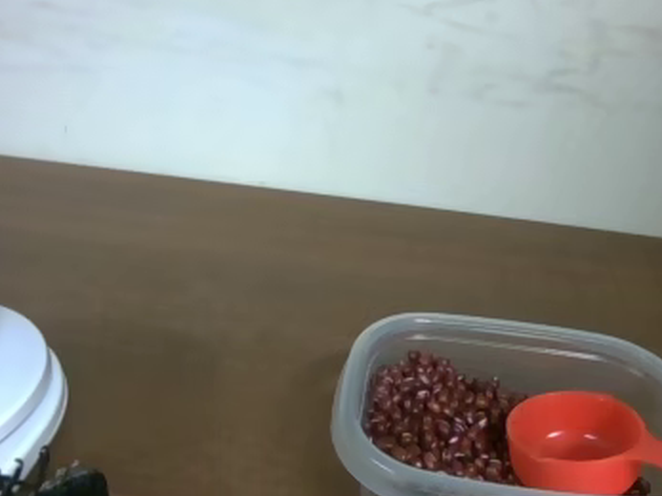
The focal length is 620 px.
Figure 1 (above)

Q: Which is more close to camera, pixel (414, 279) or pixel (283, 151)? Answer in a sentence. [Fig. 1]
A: That would be pixel (414, 279).
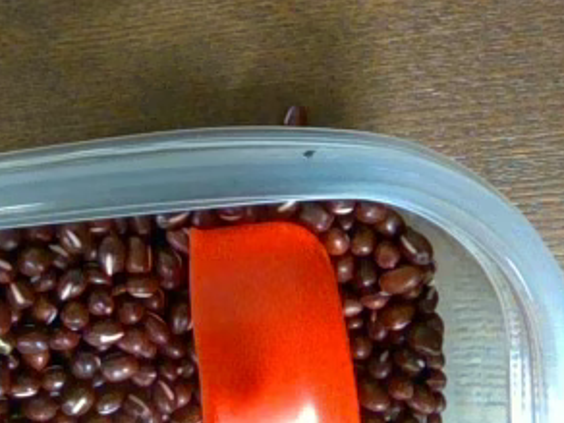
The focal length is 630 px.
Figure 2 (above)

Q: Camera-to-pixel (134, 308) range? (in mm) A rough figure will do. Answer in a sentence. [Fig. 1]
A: It's about 433 millimeters away.
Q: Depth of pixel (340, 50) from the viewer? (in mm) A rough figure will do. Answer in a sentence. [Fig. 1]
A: I'd say 565 millimeters.
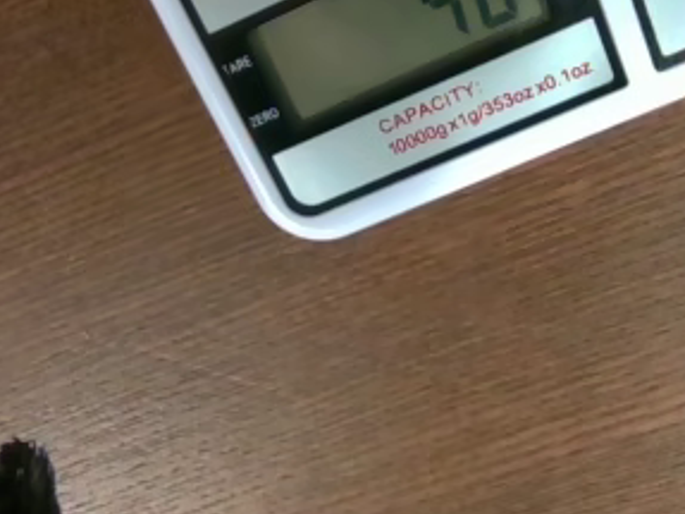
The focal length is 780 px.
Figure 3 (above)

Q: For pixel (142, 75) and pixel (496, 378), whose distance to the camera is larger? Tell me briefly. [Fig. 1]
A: Pixel (142, 75).
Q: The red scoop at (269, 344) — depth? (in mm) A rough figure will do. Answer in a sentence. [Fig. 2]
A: The red scoop at (269, 344) sits about 114 millimeters away.
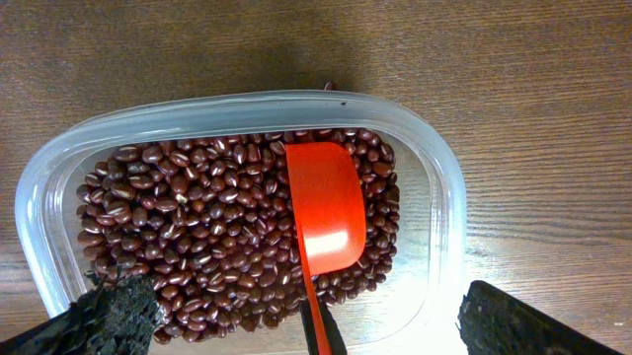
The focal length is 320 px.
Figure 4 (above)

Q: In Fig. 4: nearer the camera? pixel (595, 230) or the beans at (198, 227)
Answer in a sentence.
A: The closer one is the beans at (198, 227).
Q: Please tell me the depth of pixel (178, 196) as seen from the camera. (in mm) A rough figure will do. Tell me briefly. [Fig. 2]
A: Estimated at 105 millimeters.
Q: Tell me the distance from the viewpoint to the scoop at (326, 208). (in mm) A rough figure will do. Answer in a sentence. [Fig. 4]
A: Its depth is about 126 millimeters.
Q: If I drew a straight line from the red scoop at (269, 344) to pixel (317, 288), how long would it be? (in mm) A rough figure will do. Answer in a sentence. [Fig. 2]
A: My estimate is 15 millimeters.
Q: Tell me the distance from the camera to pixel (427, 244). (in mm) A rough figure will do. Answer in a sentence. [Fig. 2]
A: I'd estimate 142 millimeters.
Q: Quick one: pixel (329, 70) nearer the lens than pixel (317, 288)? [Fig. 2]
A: no
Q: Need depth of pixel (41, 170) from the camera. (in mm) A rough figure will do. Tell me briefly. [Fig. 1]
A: 637 millimeters, roughly.
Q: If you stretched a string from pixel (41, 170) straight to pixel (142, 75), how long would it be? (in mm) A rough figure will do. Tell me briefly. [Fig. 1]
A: About 137 millimeters apart.
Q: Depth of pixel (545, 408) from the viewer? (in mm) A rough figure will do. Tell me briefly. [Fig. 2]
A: 109 millimeters or so.
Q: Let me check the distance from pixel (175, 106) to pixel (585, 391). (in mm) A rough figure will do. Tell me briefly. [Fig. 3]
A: Looks like 109 millimeters.
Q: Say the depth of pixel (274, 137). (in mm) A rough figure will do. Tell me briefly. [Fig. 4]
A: Close to 135 millimeters.
